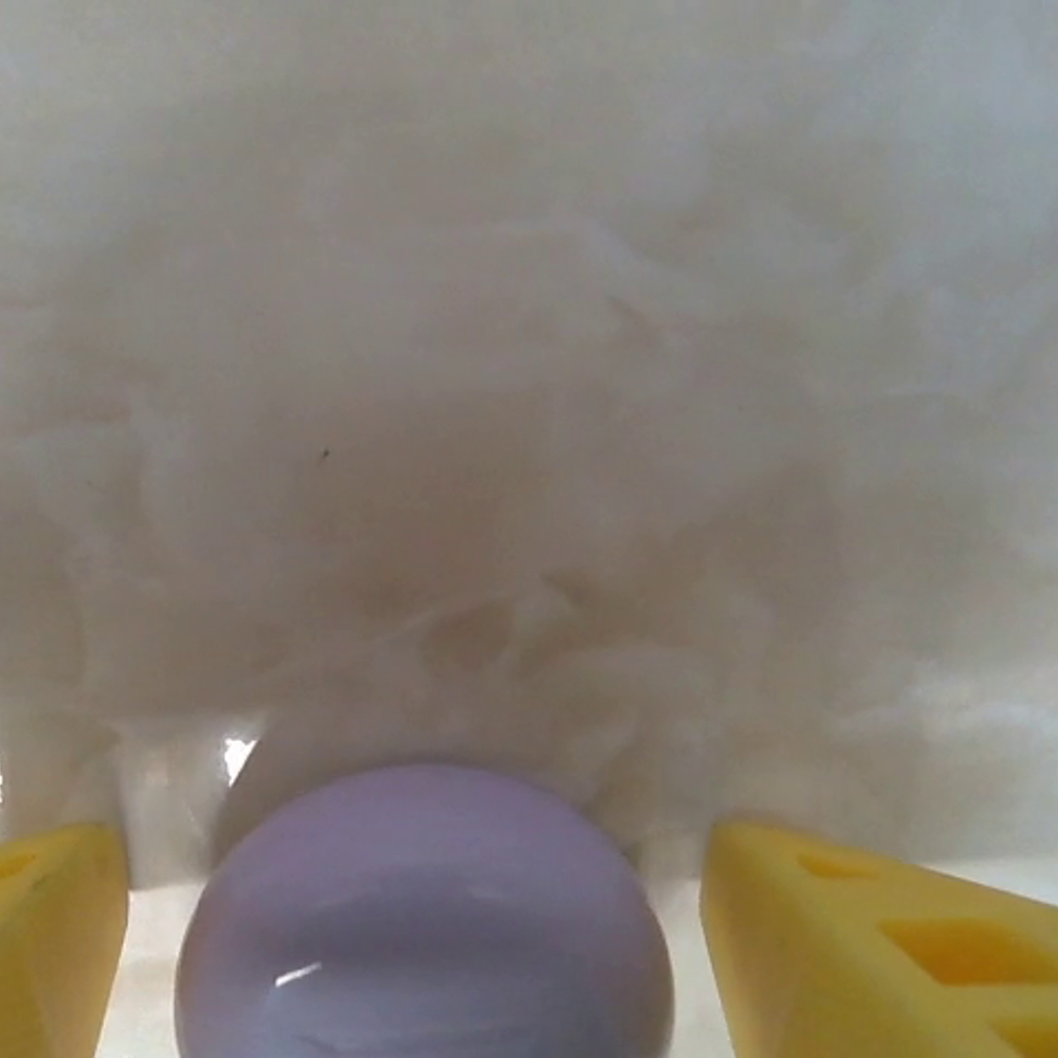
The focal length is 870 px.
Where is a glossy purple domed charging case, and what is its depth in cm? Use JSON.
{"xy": [424, 915], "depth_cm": 7.6}
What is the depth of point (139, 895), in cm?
9.7
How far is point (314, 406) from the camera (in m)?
0.080
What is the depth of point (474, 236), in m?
0.076
